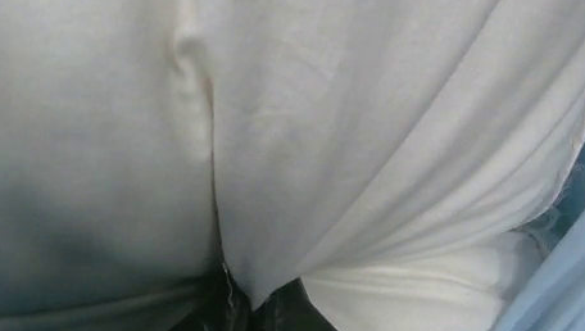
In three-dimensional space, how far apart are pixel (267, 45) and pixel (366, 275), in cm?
6.3 cm
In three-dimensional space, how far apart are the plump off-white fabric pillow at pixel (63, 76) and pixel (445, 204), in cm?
9.4 cm
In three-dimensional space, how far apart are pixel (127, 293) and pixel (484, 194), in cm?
9.2 cm
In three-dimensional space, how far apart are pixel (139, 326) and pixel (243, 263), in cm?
2.8 cm
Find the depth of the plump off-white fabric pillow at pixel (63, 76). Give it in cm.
10.7 cm
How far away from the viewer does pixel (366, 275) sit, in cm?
14.0 cm
